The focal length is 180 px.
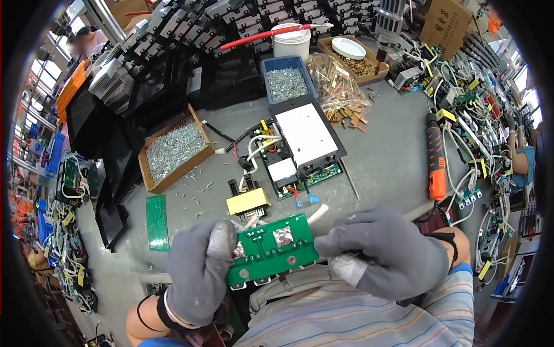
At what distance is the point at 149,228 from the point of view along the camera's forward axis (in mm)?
306

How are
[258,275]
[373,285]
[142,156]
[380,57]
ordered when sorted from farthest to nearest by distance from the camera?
[142,156] → [380,57] → [258,275] → [373,285]

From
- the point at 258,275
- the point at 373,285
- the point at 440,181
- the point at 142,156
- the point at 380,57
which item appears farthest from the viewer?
the point at 142,156

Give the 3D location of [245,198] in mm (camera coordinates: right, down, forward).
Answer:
(-46, 38, 256)

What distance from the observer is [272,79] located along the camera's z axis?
13.89 inches

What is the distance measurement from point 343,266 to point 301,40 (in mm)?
435

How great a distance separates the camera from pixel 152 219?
12.26 inches

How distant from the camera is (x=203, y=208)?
1.033 feet

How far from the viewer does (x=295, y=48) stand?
1.125ft

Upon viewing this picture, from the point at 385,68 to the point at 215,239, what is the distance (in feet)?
1.76

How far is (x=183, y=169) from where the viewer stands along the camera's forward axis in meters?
0.32

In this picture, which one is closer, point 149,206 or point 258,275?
point 258,275

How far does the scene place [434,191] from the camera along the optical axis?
10.58 inches

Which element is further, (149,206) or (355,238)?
(149,206)

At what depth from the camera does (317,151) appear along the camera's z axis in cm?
24.0

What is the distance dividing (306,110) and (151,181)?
1.134 ft

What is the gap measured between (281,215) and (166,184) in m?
0.24

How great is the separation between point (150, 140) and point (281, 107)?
319mm

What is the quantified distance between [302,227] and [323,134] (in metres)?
0.15

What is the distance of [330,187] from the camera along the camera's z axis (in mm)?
313

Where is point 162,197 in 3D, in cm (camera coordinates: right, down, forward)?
(-25.0, 5.5, 32.5)

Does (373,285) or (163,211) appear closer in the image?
(373,285)

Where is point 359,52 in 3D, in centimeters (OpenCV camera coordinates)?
(22.9, -33.2, 36.9)
